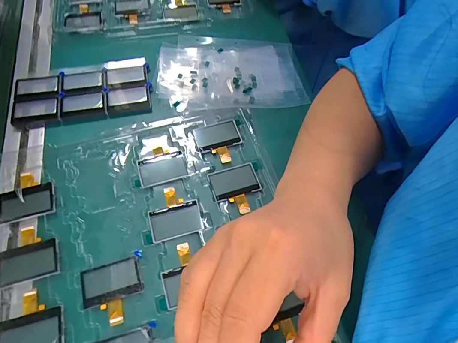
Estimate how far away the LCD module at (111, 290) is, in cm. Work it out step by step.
Endpoints: (112, 262), (112, 326)
Actual size ≈ 5.2 cm
Apparent size = 326 - 262 = 64 px
Focal length ≈ 310 px
Distance from the camera = focal length * actual size / apparent size = 310 * 5.2 / 64 = 25.2 cm
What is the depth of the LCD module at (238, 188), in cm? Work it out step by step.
Endpoints: (213, 197), (260, 184)
Actual size ≈ 4.7 cm
Apparent size = sqrt((260 - 213)^2 + (197 - 184)^2) = 49 px
Distance from the camera = focal length * actual size / apparent size = 310 * 4.7 / 49 = 29.7 cm
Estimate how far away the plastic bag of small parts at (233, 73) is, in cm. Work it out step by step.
Endpoints: (156, 76), (297, 71)
Actual size ≈ 16.7 cm
Apparent size = sqrt((297 - 156)^2 + (76 - 71)^2) = 141 px
Distance from the camera = focal length * actual size / apparent size = 310 * 16.7 / 141 = 36.7 cm
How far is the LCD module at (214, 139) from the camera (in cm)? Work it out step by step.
Endpoints: (195, 144), (239, 132)
Actual size ≈ 4.8 cm
Apparent size = sqrt((239 - 195)^2 + (144 - 132)^2) = 46 px
Distance from the camera = focal length * actual size / apparent size = 310 * 4.8 / 46 = 32.3 cm
